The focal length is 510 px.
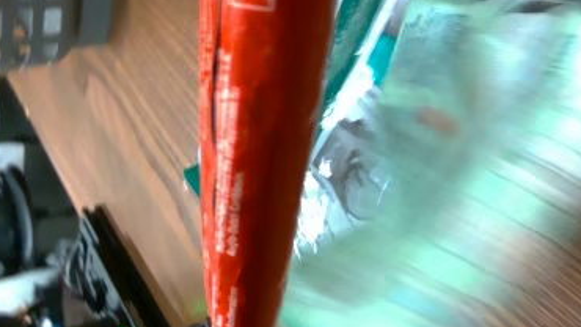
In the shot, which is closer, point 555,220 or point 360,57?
point 555,220

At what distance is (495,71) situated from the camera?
167 mm

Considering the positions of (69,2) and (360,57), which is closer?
(360,57)

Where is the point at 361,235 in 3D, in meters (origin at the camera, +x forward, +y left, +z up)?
(0.212, -0.028, -0.029)

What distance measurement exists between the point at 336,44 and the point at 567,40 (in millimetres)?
85

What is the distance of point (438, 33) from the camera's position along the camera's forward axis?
0.572 feet

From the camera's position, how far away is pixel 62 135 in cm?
56.9

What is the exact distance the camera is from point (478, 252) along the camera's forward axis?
0.191 m

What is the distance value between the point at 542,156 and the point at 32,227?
256.5 cm

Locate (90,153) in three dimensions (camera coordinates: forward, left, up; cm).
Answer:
(50.2, 20.6, 1.1)

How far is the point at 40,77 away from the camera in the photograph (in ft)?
1.993

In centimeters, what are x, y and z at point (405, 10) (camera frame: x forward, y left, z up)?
(18.4, -4.0, 5.4)

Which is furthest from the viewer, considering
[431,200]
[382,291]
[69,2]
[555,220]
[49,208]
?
[49,208]

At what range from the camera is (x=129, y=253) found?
1.484ft

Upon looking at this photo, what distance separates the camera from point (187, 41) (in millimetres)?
321

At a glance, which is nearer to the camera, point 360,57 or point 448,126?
point 448,126

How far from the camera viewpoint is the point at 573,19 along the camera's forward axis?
0.150 m

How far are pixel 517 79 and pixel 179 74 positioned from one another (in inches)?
8.86

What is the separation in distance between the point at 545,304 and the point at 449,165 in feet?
0.176

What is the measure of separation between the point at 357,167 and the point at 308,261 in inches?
2.23

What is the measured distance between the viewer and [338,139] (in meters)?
0.214

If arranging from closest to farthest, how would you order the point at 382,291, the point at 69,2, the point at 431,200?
the point at 431,200, the point at 382,291, the point at 69,2
